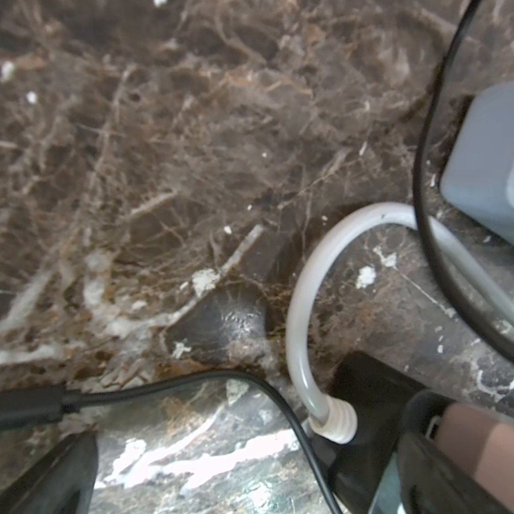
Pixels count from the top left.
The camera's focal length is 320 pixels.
<question>Compute the lateral displacement of the power strip from the center of the fingertips. (in millimeters) Digits only. Count left as positive.</question>
<answer>-85</answer>
<question>I need the approach-axis distance from the fingertips to the power strip. (in millimeters) Digits only.</question>
<answer>41</answer>
<question>Is the power strip higher or lower than the gripper's aim point in the wrist camera, and by what distance? (in millimeters) Digits only. Count up as positive.</question>
<answer>65</answer>
